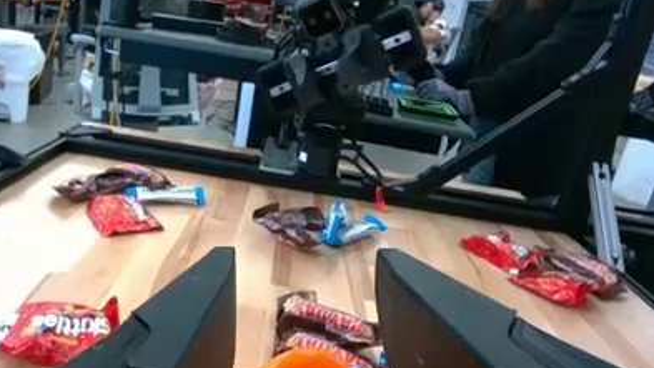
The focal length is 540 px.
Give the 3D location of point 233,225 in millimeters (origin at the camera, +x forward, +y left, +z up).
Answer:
(607, 107, -47)

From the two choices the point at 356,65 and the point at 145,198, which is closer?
the point at 356,65

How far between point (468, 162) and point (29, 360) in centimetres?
59.8

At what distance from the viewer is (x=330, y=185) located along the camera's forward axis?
76.5 cm

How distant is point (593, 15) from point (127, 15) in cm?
92.1

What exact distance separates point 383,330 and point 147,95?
8.202ft

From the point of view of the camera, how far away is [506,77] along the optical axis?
1.20m

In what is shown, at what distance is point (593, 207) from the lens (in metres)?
0.75

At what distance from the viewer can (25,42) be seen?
3412 millimetres

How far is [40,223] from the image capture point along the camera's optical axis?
51.1 cm

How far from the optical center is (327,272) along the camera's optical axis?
54.1 cm

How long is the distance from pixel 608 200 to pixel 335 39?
427 mm

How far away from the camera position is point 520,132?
29.58 inches

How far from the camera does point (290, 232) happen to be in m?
0.57

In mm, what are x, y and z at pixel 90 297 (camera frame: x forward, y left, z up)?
(414, 190, -91)

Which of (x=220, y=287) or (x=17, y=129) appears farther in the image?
(x=17, y=129)

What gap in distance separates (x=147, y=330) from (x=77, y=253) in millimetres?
459

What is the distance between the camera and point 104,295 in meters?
0.42

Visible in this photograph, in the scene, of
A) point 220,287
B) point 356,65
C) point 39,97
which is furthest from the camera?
point 39,97

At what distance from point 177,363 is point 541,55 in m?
1.21

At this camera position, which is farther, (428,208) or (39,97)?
(39,97)

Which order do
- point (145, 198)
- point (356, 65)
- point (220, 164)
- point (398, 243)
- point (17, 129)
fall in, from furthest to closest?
point (17, 129), point (220, 164), point (398, 243), point (145, 198), point (356, 65)

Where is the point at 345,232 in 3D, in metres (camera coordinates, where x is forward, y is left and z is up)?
(0.612, -0.018, -0.054)
